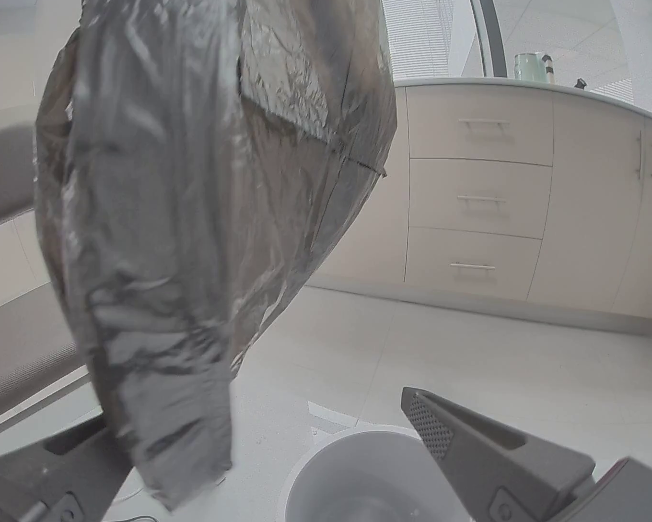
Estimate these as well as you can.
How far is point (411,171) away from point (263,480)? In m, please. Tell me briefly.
The distance separating point (411,171) and point (263,480) is roughly 0.91 m.
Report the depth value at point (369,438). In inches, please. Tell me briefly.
Looking through the camera, point (369,438) is about 11 in away.
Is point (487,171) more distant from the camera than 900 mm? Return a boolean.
False
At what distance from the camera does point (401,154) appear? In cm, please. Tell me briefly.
Point (401,154) appears at a camera distance of 75 cm.
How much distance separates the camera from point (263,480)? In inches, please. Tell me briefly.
From the viewpoint of this photo, point (263,480) is 16 in away.
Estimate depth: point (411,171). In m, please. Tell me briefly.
From the lens, point (411,171) is about 0.76 m away.
